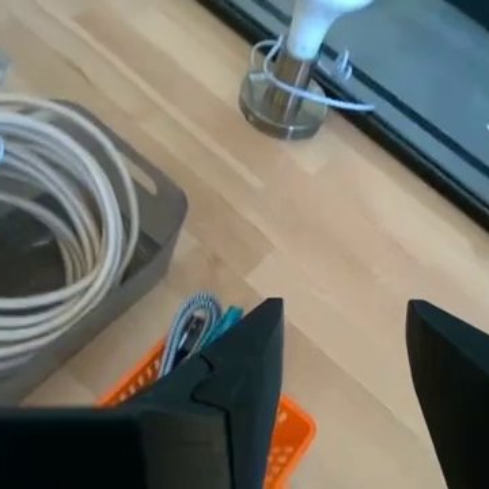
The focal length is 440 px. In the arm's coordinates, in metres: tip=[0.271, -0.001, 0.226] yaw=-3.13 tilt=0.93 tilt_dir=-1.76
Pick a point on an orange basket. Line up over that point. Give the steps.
Orange basket: pixel (296, 425)
Where the gripper would land: (232, 443)
Error right in the picture ≈ 0.033 m
Error up in the picture ≈ 0.006 m
Picture right, in the arm's axes = (cos(yaw), sin(yaw)) = (cos(-3.13), sin(-3.13)) = (-1.000, -0.012)
Picture up, in the arm's axes = (-sin(yaw), cos(yaw)) = (0.012, -1.000)
Move = error right · picture right + error up · picture up = 0.033 · (-1.000, -0.012) + 0.006 · (0.012, -1.000) = (-0.033, -0.006) m
Goal = tip + move = (0.271, -0.001) + (-0.033, -0.006) = (0.238, -0.007) m
Length of the move = √((-0.033)² + (-0.006)²) = 0.034 m
Lined up before moving (within 0.02 m)? 0.034 ≥ 0.02, so no
